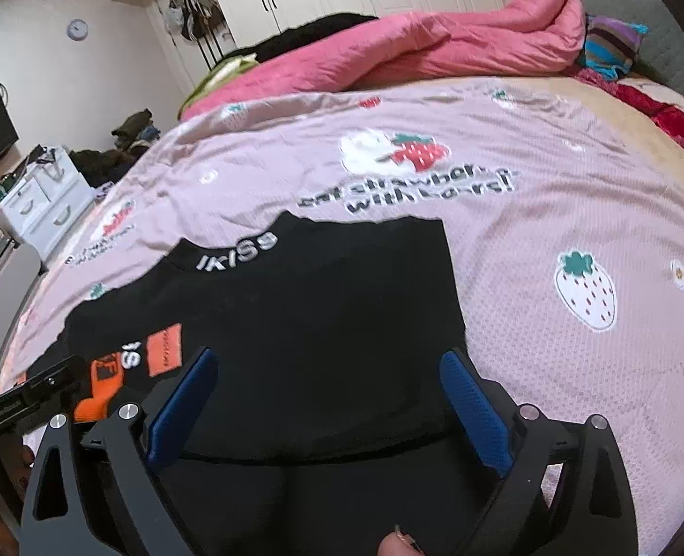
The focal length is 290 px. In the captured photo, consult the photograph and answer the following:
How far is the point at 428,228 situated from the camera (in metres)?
0.230

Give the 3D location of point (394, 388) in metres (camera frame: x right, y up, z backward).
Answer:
(0.031, -0.064, -0.156)

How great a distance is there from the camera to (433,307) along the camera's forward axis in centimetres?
18.1

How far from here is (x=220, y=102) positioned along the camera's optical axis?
0.659 m

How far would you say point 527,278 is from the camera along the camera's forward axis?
18.9cm

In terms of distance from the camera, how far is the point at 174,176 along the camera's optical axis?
0.472m

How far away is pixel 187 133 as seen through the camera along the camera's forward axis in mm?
518

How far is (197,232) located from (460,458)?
1.178 feet

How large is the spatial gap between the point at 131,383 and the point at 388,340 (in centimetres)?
22.5

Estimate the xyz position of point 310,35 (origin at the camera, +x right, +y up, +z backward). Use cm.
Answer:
(-9.0, 77.3, -67.2)

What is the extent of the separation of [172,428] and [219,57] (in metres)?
3.358

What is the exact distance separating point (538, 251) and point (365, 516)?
0.227m

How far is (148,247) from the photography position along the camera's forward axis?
34.0 cm

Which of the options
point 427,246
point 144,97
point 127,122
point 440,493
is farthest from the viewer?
point 144,97

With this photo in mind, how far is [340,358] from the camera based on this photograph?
0.582ft

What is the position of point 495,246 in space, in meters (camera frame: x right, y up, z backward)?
(0.128, 0.026, -0.215)

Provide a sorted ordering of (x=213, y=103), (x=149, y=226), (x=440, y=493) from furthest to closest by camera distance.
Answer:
(x=213, y=103), (x=149, y=226), (x=440, y=493)

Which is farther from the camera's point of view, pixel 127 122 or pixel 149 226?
pixel 127 122

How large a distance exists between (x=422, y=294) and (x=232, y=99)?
0.759m

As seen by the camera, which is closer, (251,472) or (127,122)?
(251,472)

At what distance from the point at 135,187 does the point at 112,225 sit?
5.43 inches

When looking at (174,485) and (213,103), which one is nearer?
(174,485)

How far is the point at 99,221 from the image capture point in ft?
1.664
